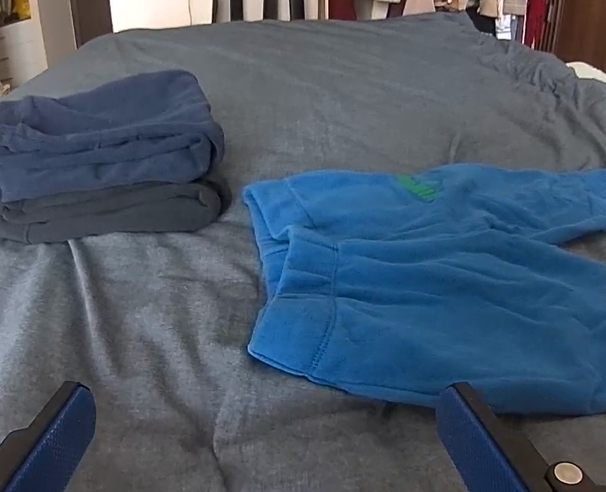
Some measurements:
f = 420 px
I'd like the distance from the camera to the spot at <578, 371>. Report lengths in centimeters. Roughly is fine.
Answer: ~24 centimeters
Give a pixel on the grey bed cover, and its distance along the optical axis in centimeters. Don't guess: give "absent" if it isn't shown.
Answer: <149, 322>, 28 centimeters
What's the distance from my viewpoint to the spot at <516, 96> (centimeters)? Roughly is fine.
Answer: ~83 centimeters
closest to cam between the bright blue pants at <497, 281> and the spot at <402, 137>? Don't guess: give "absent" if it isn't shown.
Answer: the bright blue pants at <497, 281>
